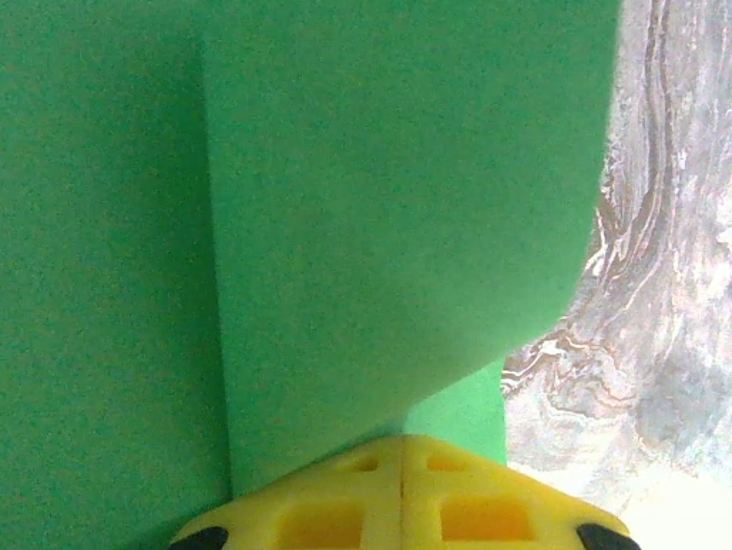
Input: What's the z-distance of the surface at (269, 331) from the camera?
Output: Roughly 0.063 m.
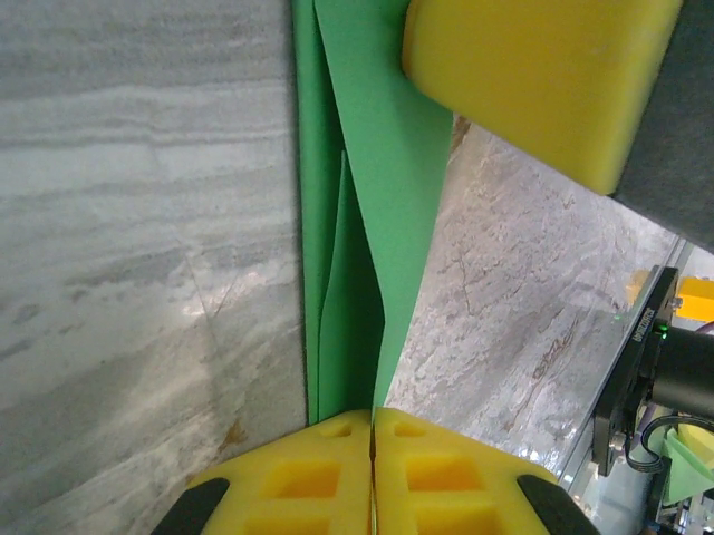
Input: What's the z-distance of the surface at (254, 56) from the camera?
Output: Roughly 0.063 m.
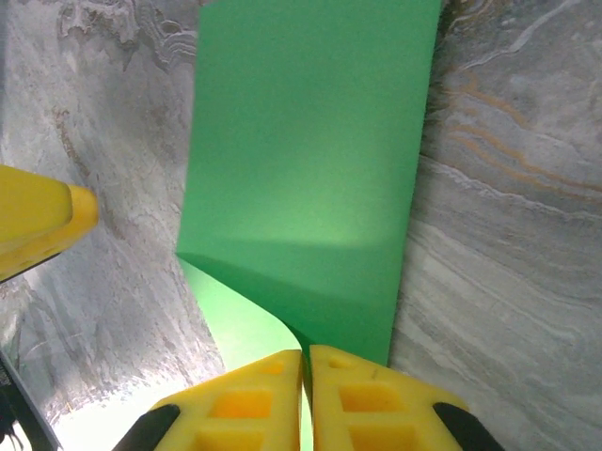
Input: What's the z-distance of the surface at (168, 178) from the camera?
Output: Roughly 0.171 m.
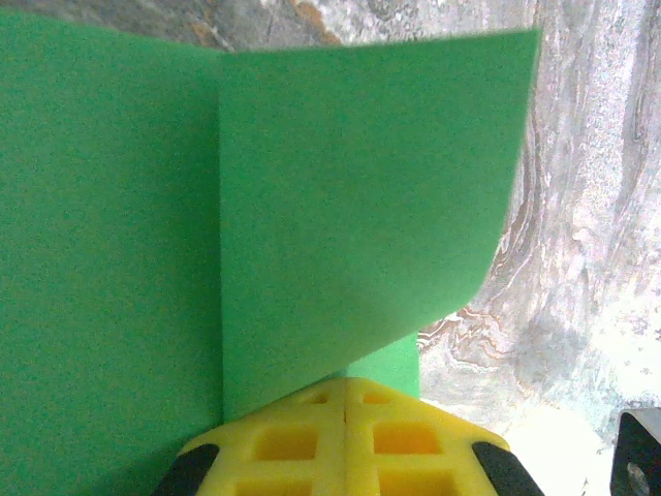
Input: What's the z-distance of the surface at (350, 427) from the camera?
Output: Roughly 0.068 m.
